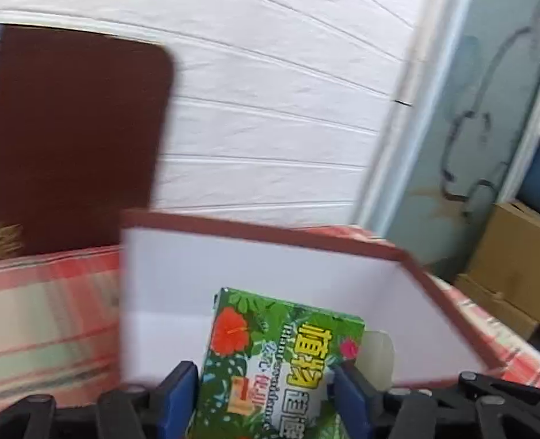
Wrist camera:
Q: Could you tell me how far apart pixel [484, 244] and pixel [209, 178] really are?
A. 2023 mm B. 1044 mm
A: B.
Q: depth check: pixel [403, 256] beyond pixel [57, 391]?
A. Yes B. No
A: A.
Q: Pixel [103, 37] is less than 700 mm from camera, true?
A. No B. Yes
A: B.
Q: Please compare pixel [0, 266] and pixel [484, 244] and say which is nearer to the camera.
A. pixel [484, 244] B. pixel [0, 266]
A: B.
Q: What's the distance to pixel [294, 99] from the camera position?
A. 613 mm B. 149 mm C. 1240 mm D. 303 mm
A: A.
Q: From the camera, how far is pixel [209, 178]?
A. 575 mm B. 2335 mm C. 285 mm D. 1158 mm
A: A.
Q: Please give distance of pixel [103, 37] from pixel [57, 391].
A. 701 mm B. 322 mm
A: B.
